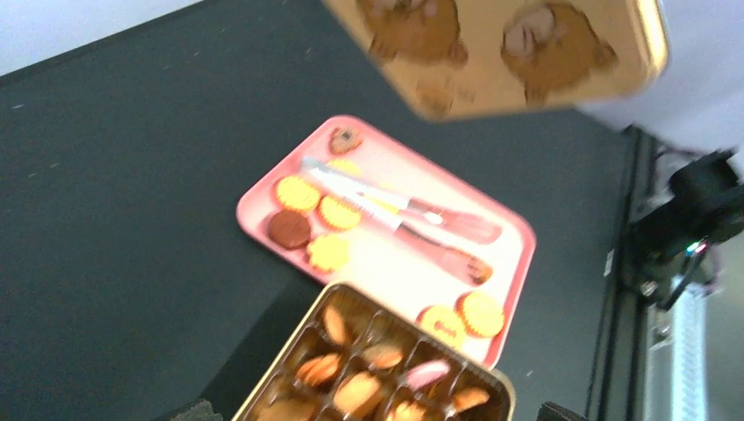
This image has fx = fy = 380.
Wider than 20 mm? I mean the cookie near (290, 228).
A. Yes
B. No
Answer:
A
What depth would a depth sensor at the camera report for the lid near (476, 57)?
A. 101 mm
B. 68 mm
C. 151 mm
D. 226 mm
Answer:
D
